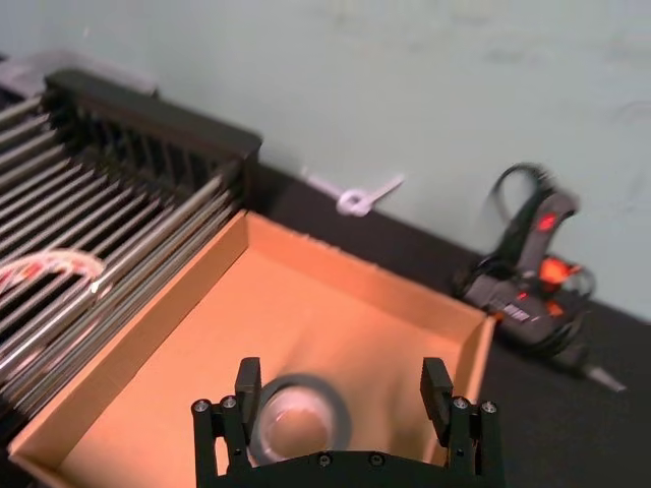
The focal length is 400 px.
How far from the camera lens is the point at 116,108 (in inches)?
12.57

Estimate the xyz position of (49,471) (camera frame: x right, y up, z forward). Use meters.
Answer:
(-0.143, -0.114, 0.204)

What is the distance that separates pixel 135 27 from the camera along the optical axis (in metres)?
0.40

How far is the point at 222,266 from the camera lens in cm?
31.0

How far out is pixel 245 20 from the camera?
1.076 ft

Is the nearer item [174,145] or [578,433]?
[578,433]

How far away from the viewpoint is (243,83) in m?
0.37

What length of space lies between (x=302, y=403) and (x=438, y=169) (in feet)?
0.67

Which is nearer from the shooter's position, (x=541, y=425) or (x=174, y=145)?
(x=541, y=425)

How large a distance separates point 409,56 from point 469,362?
0.691ft

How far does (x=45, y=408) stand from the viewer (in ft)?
0.66

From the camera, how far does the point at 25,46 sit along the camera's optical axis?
0.53 meters

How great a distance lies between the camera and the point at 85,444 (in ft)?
0.75

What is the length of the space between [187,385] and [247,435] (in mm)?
125

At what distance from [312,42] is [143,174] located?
0.628 ft

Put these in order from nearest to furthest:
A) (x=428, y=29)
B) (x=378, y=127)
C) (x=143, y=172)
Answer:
(x=428, y=29) < (x=378, y=127) < (x=143, y=172)

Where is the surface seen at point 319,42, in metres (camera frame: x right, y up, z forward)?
(-0.006, 0.160, 0.305)

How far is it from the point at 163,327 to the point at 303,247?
0.11 metres

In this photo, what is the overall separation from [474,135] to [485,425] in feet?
0.69

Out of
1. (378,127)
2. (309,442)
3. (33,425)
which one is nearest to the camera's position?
(33,425)

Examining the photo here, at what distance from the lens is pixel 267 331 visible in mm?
286

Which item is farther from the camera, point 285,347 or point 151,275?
point 285,347

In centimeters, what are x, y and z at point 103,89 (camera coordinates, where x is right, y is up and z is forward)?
(-18.8, 13.4, 33.2)
